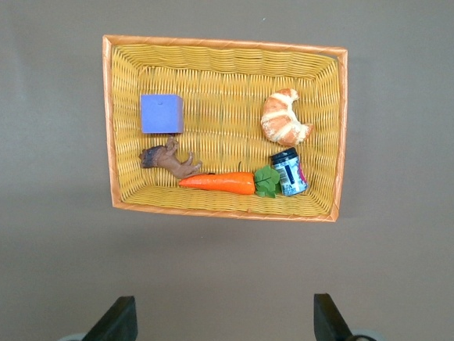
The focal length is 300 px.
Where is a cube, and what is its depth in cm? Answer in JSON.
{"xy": [162, 115], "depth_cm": 50.0}
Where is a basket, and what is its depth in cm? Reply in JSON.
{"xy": [224, 78], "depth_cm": 54.5}
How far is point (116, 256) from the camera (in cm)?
60.4
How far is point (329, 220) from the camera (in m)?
0.531
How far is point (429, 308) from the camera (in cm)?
61.1
